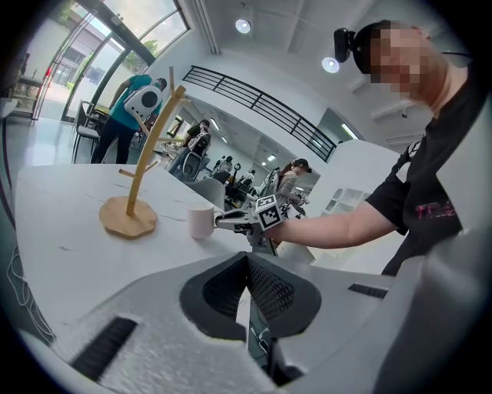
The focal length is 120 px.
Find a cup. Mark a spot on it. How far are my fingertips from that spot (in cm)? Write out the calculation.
Where the fingertips would meet: at (254, 249), depth ≈ 11.0 cm
Cup: at (201, 219), depth ≈ 32.1 cm
Ahead = object depth - fingertip depth = 32.1 - 11.0 = 21.1 cm
Right of the fingertips ≈ -13.9 cm
Down from the fingertips ≈ 1.6 cm
Distance = √(ahead² + right² + down²) = √(21.1² + (-13.9)² + 1.6²) = 25.3 cm
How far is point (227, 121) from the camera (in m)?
3.72
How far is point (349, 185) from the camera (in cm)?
194.2
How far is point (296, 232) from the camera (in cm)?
33.1
